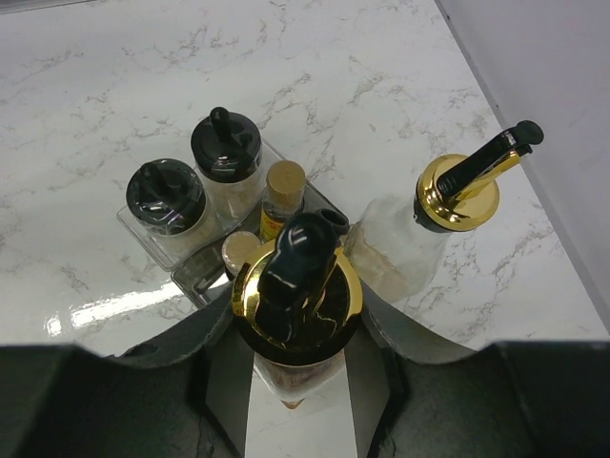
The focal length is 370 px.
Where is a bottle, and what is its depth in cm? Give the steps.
Position in the image: (282, 197)
Opposite edges: (263, 199), (302, 204)
Apparent size = sqrt((302 - 263)**2 + (204 - 199)**2) = 39 px
Actual size ~ 3.1 cm
Distance from the camera = focal length * actual size / apparent size = 370 * 3.1 / 39 = 29.4 cm
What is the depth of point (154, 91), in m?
0.472
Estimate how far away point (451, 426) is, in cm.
4.6
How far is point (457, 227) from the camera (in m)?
0.162
